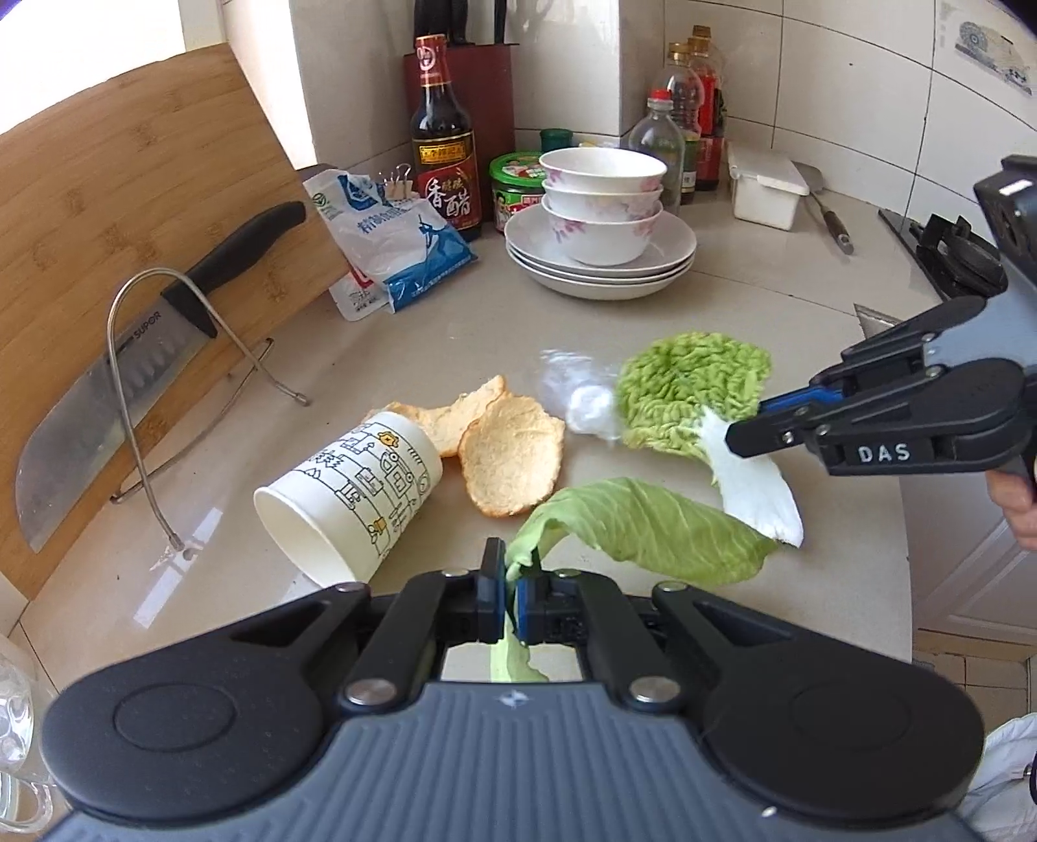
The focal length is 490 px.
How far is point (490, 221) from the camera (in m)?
0.560
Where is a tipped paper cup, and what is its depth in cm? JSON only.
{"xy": [354, 496], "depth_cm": 20.9}
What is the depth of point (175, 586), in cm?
23.6
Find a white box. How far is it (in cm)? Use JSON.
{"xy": [765, 188], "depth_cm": 51.8}
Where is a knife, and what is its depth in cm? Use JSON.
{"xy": [130, 363], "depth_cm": 22.2}
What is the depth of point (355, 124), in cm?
44.1
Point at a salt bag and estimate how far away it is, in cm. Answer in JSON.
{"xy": [396, 240], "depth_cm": 40.9}
